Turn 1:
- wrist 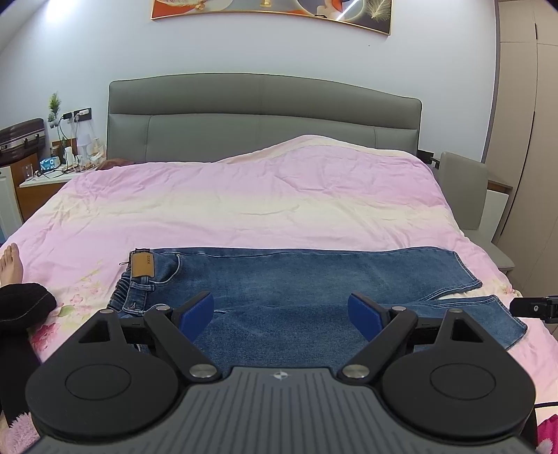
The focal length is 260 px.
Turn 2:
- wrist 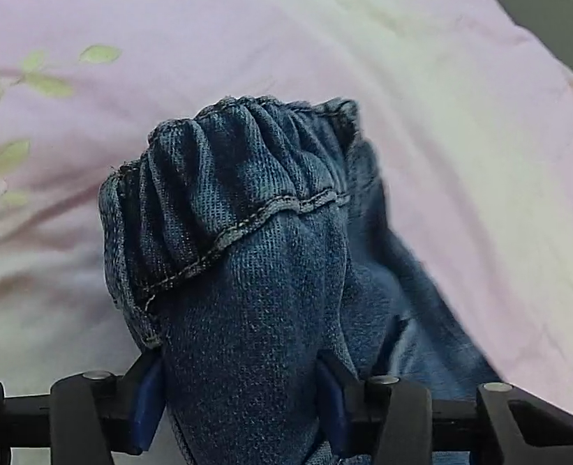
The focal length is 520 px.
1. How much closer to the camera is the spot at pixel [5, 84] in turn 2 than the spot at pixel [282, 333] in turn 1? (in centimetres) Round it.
18 centimeters
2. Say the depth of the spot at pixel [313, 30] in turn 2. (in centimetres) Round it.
40 centimeters
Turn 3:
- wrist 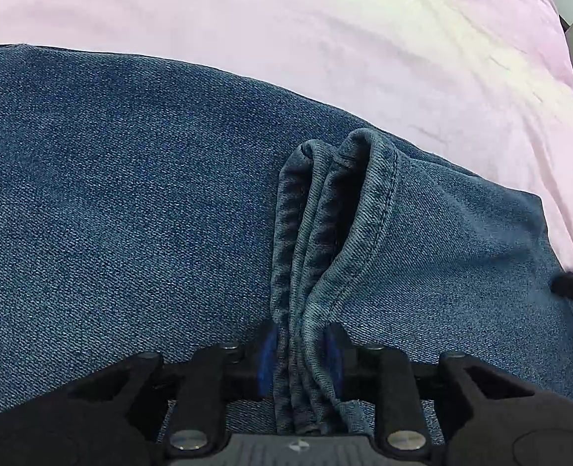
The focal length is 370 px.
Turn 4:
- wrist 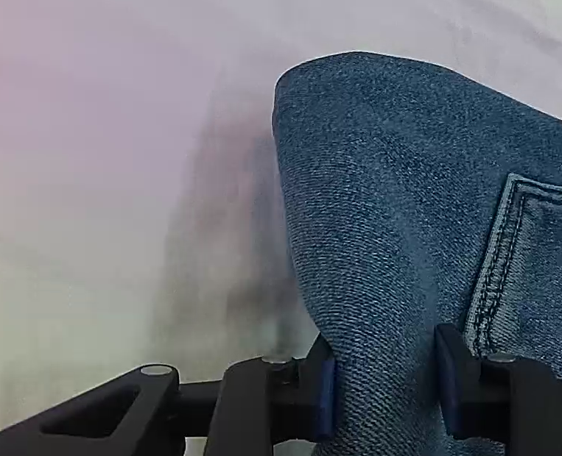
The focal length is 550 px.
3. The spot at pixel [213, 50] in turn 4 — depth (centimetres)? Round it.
25 centimeters
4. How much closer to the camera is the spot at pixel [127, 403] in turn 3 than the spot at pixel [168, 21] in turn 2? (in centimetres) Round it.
23 centimeters
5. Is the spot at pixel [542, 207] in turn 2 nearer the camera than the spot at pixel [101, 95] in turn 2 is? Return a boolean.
False
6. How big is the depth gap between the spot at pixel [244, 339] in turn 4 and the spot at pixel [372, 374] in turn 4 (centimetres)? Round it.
8 centimeters
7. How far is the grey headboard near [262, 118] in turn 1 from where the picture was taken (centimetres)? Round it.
128 centimeters
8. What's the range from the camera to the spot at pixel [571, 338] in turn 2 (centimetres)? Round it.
43 centimeters
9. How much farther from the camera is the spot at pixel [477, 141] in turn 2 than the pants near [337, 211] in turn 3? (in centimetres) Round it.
31 centimeters
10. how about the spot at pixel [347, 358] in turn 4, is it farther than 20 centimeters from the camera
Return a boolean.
False
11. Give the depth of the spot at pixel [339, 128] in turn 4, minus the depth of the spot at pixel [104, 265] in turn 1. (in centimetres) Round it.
-35 centimeters
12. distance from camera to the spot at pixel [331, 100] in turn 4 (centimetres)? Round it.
18 centimeters
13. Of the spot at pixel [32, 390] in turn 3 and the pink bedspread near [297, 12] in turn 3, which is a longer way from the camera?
The pink bedspread near [297, 12] in turn 3
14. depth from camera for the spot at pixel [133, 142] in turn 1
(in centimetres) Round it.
124 centimeters
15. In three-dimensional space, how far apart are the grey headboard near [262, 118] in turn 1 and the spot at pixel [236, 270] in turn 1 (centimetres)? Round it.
98 centimeters
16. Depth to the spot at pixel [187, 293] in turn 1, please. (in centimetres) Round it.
49 centimeters
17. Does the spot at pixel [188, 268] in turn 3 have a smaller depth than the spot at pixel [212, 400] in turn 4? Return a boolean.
False
